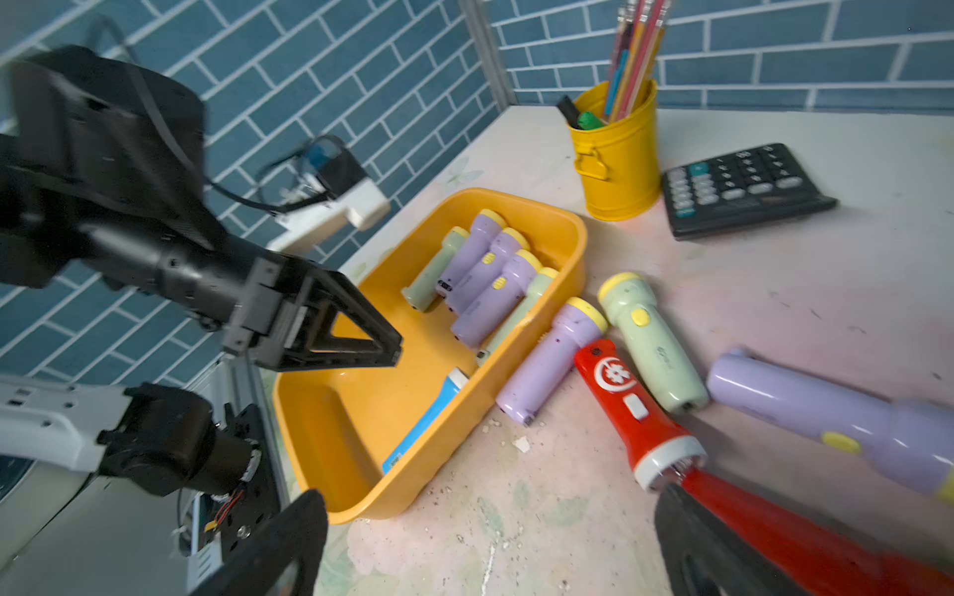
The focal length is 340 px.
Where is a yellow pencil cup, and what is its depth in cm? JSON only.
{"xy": [617, 166], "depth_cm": 36.3}
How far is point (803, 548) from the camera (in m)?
0.18
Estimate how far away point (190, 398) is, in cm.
36.5
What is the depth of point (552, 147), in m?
0.58
